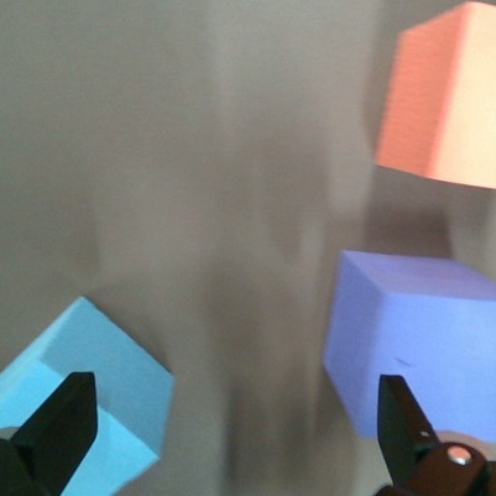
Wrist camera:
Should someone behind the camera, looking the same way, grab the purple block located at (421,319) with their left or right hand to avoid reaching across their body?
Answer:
Right
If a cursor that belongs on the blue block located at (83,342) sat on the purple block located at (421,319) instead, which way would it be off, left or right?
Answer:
Right
